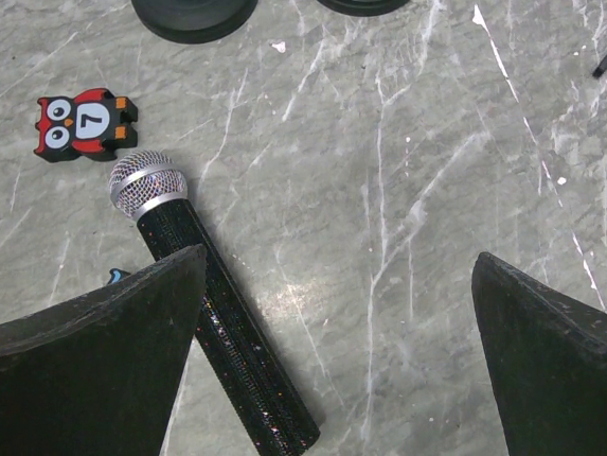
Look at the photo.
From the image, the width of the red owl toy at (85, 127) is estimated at 7.1 centimeters.
